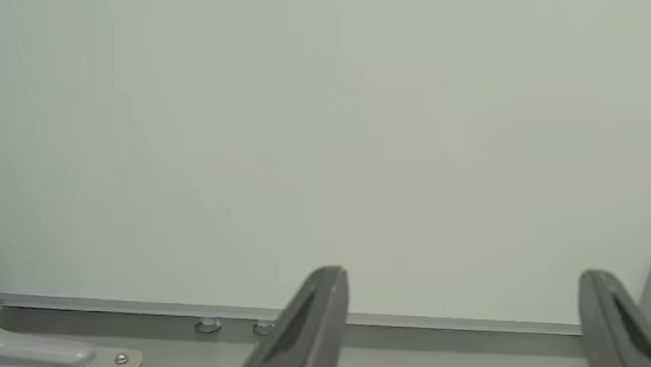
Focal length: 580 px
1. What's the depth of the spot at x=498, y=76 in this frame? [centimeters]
71.3
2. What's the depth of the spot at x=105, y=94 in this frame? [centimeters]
75.8
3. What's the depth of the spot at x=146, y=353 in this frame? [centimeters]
88.7
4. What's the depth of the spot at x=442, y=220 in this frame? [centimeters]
79.0
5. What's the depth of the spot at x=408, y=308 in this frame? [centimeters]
84.6
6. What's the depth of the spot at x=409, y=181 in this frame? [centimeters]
77.2
